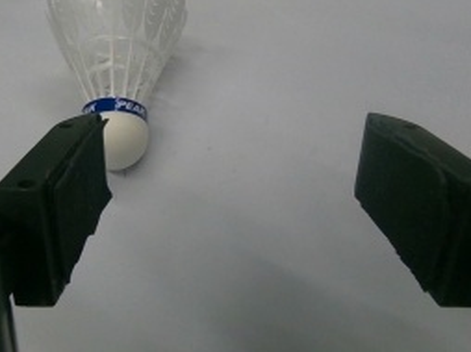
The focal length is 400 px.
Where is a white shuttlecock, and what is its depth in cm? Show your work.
Location: (117, 8)
Edge pixels: (76, 75), (181, 34)
Apparent size = √((181 − 76)² + (75 − 34)²) = 113 px
Real size ≈ 4.9 cm
Depth = focal length × real size ÷ apparent size = 400 × 4.9 ÷ 113 = 17.3 cm
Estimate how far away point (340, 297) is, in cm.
12.0
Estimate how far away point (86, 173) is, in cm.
8.2
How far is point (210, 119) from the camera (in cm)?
17.4
